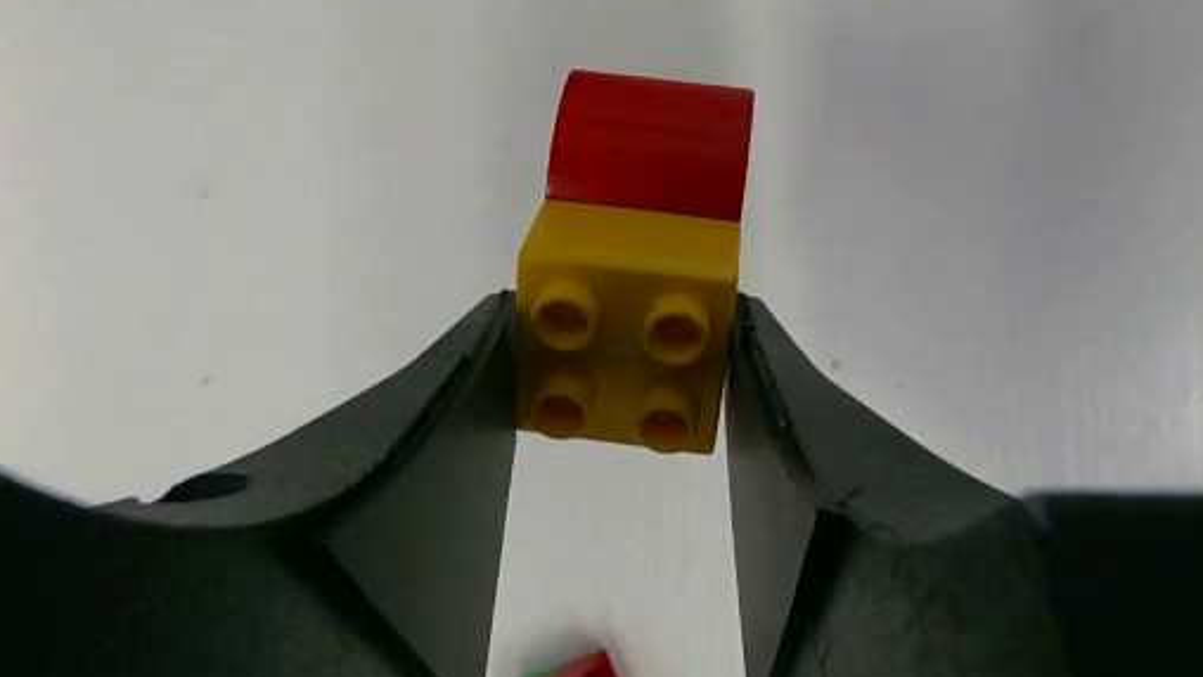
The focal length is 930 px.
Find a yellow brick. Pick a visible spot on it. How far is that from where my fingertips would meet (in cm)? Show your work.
Where the fingertips would meet: at (622, 315), depth ≈ 14.9 cm
Yellow brick: at (623, 292), depth ≈ 13.0 cm
Forward = object depth − fingertip depth = 13.0 − 14.9 = -1.9 cm
Right of the fingertips ≈ 0.1 cm
Down from the fingertips ≈ -0.5 cm
Total distance = √(forward² + right² + down²) = √((-1.9)² + 0.1² + (-0.5)²) = 2.0 cm
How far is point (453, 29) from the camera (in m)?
0.365
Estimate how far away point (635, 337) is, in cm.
13.2
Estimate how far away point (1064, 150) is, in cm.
29.5
